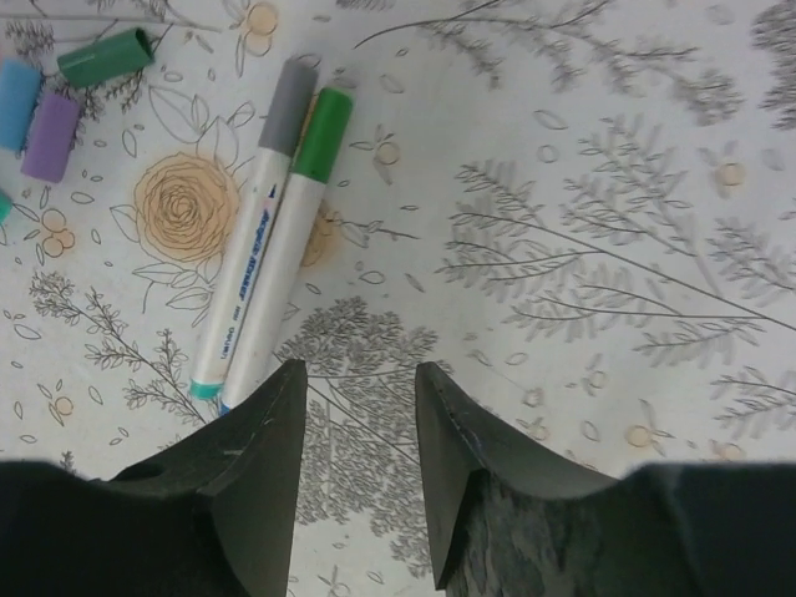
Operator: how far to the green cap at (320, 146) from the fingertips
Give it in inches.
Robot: I estimate 3.1 inches.
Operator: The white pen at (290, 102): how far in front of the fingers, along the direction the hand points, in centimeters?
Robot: Around 8.8 centimeters forward.
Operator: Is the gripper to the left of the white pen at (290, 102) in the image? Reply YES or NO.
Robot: NO.
